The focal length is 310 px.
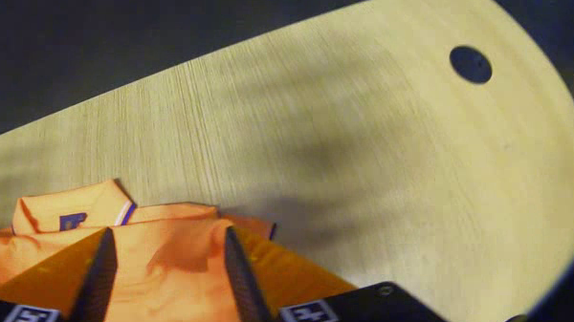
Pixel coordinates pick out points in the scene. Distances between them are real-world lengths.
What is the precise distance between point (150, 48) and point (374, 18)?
0.902 ft

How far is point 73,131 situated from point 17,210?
0.461 ft

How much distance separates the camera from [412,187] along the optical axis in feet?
0.83

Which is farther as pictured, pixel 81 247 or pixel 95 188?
pixel 95 188

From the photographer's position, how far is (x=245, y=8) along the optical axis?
275 mm

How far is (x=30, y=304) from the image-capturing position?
0.06m

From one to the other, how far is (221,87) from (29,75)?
0.747 ft

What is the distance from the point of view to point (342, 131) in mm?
287

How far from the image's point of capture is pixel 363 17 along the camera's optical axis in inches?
13.50

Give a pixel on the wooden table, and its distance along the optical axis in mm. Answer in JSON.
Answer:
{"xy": [361, 137], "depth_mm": 281}

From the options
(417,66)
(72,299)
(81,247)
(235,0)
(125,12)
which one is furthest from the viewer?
(417,66)

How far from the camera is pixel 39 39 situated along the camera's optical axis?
20.1 cm

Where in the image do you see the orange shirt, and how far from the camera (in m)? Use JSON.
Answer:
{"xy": [160, 317], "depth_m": 0.218}

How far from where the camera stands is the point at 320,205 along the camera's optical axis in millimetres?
259

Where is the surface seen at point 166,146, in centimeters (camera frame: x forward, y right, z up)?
(30.1, -12.4, 1.6)

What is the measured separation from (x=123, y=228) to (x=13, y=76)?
0.776 feet

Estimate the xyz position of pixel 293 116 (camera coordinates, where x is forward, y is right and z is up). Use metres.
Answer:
(0.302, 0.007, 0.049)

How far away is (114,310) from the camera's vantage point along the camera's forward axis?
8.69 inches

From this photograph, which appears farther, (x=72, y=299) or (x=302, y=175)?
(x=302, y=175)
